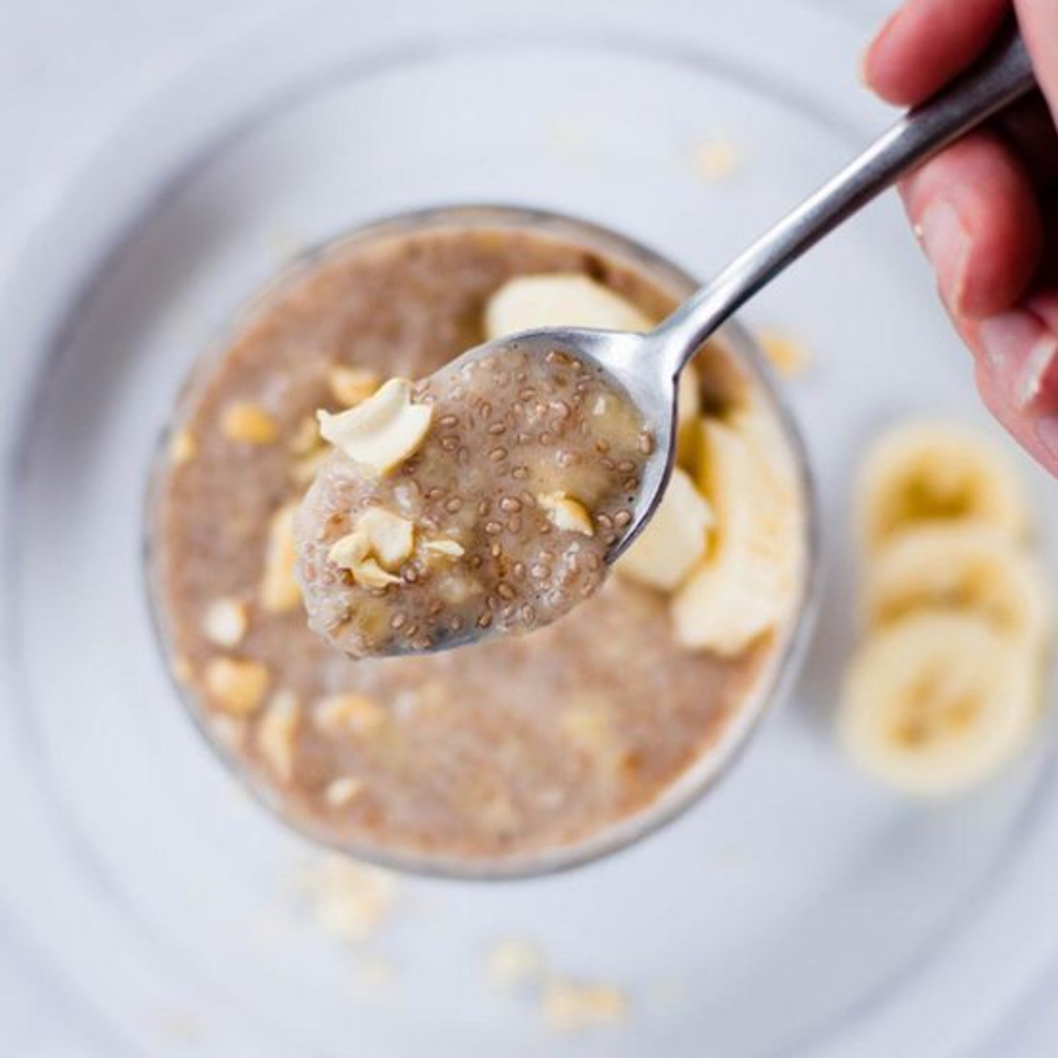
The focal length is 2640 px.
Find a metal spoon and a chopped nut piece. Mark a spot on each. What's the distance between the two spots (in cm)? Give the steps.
Metal spoon: pixel (772, 254), depth ≈ 31.1 cm
Chopped nut piece: pixel (379, 428), depth ≈ 30.0 cm
Gap across the image ≈ 5.0 cm
Depth gap = 31.1 - 30.0 = 1.1 cm
Total distance = √(gap across the image² + depth gap²) = √(5.0² + 1.1²) = 5.1 cm
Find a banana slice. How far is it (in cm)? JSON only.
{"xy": [739, 549], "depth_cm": 34.7}
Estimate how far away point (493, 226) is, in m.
0.355
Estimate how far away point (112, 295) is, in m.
0.382
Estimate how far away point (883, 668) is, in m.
0.381
